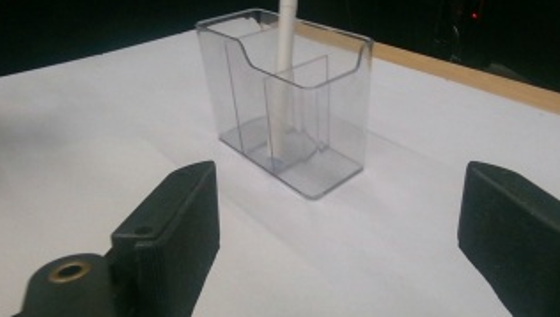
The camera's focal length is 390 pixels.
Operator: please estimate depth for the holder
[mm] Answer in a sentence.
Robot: That's 235 mm.
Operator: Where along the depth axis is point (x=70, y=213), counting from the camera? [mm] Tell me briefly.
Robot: Looks like 276 mm.
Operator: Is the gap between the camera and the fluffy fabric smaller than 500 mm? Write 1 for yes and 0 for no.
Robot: I don't see the fluffy fabric anywhere in the frame.
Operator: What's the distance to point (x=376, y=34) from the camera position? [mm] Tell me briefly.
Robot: Depth: 1764 mm.
